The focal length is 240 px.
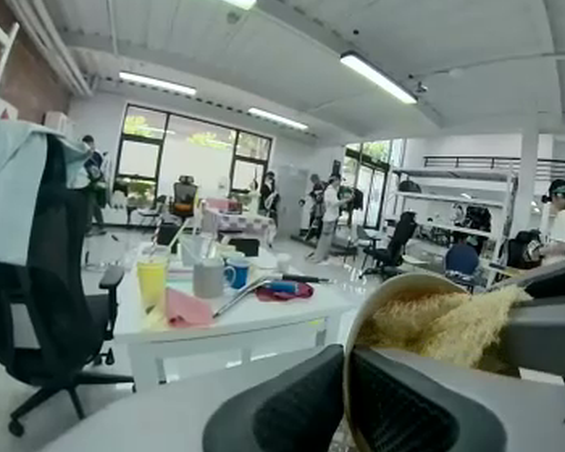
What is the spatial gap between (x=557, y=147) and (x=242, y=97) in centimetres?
703.9

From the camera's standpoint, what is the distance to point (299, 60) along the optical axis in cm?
287.9

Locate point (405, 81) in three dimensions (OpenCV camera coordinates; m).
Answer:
(1.564, -1.984, 2.691)

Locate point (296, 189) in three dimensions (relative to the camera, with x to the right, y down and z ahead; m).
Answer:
(0.292, -0.819, 5.468)

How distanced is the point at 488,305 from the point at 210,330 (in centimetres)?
54.5

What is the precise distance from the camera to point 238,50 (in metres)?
2.915

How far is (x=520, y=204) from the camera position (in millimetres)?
2266

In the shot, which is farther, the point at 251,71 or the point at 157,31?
the point at 251,71

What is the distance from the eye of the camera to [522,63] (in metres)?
1.415

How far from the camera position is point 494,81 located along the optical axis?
6.248 ft

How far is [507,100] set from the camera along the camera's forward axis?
2125mm

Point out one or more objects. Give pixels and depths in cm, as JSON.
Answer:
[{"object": "bowl", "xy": [396, 284], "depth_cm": 11.9}]

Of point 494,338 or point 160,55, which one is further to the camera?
point 160,55

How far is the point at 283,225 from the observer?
18.231 feet

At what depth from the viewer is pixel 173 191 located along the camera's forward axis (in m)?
4.933

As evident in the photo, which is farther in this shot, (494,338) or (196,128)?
(196,128)

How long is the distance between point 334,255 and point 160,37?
4522 millimetres

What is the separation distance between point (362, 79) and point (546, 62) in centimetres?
227.8
